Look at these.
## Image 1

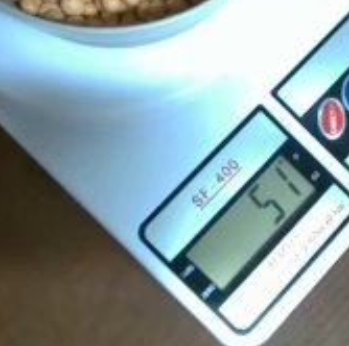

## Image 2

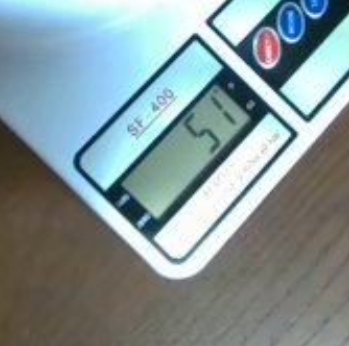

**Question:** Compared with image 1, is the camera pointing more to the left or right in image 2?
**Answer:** right

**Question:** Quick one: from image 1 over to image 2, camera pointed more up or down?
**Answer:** down

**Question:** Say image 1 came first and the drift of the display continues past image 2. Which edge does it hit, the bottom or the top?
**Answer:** the top

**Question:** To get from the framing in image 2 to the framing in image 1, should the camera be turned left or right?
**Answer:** left

